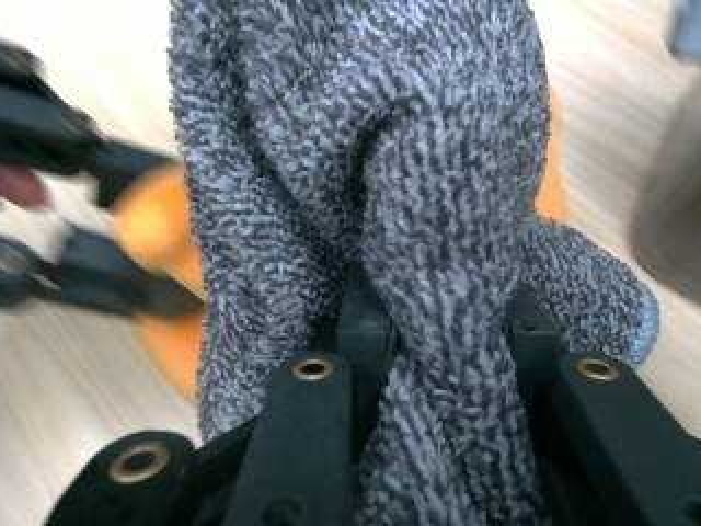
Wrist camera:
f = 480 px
How far is the spot at x=268, y=347 from where the picture was taken, in centimeters? Just the number.
9.0

I'm wondering how far the spot at x=537, y=467 is from the spot at x=270, y=327. (Unit: centimeters) Just the number.
5.1

What distance separates the grey cloth at x=360, y=143 from the camera, in centimeters? Just the number.
7.5

